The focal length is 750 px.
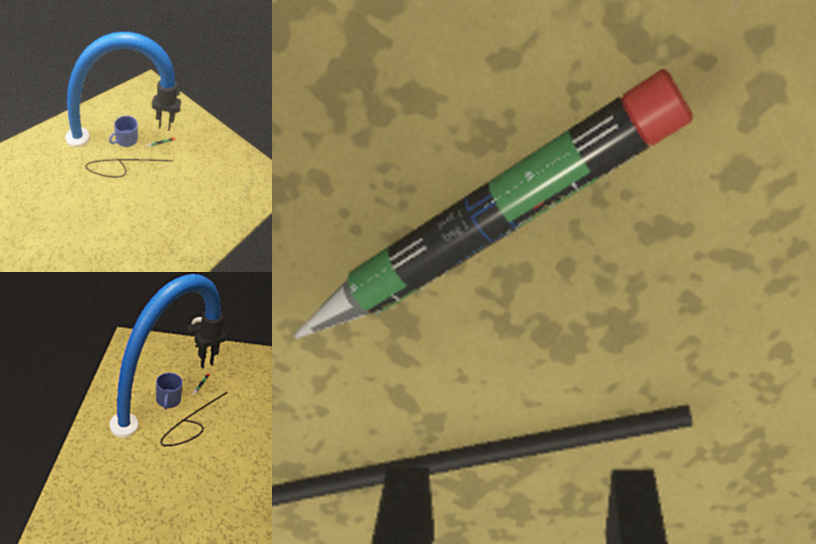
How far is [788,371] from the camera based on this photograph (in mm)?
223

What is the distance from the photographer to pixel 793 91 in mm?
177

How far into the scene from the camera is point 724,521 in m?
0.260

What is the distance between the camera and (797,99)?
0.178 metres

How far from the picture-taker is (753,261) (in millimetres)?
201

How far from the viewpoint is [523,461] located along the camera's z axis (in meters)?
0.240

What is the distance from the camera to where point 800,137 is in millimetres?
183

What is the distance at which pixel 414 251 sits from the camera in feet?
0.596

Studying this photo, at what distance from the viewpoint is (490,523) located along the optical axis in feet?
0.840
